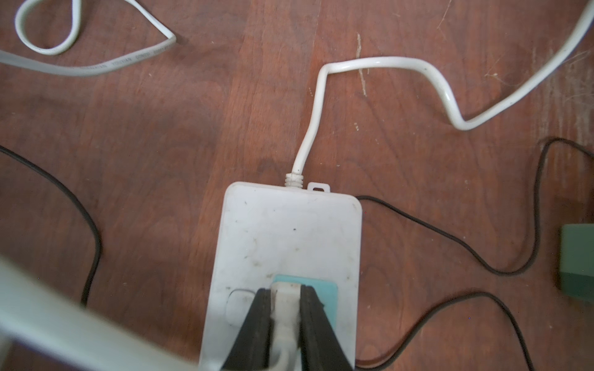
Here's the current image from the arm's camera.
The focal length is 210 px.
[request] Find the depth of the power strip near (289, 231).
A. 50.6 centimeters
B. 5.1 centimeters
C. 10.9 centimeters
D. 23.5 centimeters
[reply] C. 10.9 centimeters
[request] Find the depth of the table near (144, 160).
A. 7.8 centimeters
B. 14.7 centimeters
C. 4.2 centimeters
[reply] B. 14.7 centimeters
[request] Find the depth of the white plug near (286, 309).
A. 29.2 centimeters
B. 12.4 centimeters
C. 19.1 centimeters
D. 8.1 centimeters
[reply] D. 8.1 centimeters
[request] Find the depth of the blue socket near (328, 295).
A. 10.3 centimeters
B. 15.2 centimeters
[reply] A. 10.3 centimeters
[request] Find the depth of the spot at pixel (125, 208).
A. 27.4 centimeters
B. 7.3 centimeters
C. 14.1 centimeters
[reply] C. 14.1 centimeters
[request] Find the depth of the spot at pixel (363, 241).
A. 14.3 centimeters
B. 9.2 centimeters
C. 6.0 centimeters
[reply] A. 14.3 centimeters
